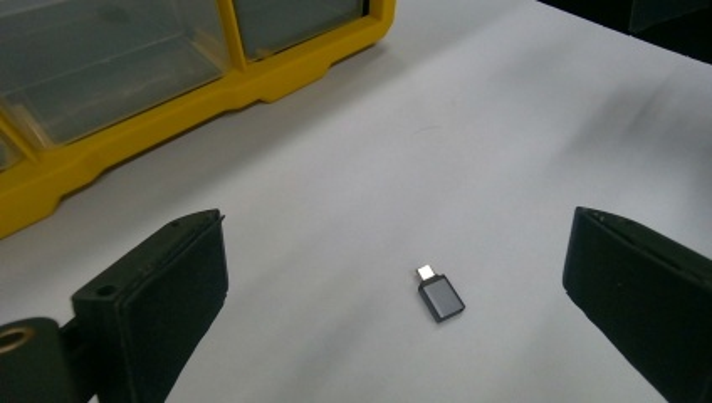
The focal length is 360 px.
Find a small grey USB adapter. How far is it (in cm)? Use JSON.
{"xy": [445, 306], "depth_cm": 16.4}
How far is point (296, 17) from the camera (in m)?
0.245
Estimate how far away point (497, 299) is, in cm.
17.1
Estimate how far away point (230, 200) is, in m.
0.200
